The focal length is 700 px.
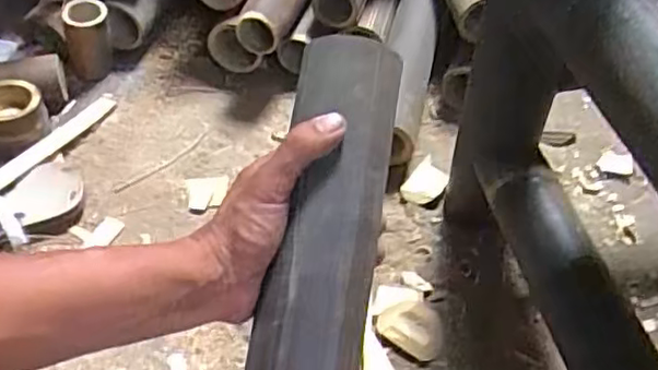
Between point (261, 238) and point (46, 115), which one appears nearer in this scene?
point (261, 238)

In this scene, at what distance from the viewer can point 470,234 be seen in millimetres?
728

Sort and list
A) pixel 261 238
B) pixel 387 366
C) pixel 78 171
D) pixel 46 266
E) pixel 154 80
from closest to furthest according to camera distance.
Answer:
pixel 46 266, pixel 261 238, pixel 387 366, pixel 78 171, pixel 154 80

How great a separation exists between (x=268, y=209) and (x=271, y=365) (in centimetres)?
9.2

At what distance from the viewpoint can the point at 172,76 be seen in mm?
906

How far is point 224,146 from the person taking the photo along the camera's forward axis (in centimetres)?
83.1

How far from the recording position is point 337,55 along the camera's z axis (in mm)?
447

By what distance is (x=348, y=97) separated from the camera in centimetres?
45.2

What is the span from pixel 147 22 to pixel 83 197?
274 millimetres

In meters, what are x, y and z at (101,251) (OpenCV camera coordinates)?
(-0.131, 0.038, 0.395)

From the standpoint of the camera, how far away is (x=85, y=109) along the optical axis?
84.0cm

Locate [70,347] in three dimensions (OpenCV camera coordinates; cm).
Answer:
(-14.1, 8.9, 37.7)

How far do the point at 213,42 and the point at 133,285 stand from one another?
1.820 ft

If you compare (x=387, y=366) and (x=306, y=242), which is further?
(x=387, y=366)

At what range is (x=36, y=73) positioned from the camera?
2.716 feet

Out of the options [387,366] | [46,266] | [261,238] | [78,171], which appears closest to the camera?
[46,266]

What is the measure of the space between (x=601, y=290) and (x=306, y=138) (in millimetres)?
388

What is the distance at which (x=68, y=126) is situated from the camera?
0.82m

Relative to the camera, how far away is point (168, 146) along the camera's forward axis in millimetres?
832

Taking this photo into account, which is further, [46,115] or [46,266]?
[46,115]

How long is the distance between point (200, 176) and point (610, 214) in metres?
0.45

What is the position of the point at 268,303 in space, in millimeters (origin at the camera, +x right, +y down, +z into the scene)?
(-37, 72, 425)

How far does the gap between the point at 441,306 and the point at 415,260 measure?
59 millimetres
